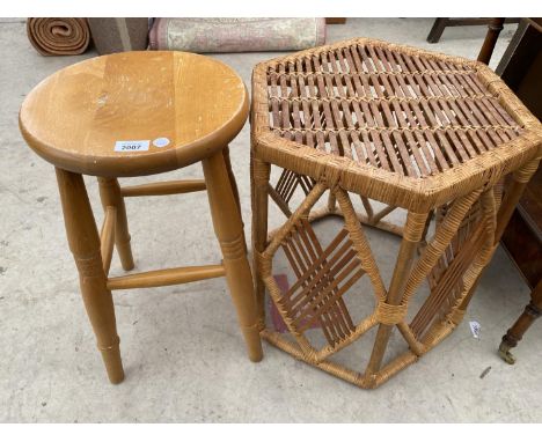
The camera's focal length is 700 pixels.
how wide the turned wooden stool leg at <89, 270> is? Round it.
My estimate is 4 cm.
What's your best estimate of how long the round wooden stool seat at <133, 113> is? Round it.
around 34 cm
Between the rolled carpet roll at <235, 35> and the round wooden stool seat at <133, 113>, which is at greater depth?
The rolled carpet roll, I'd say.
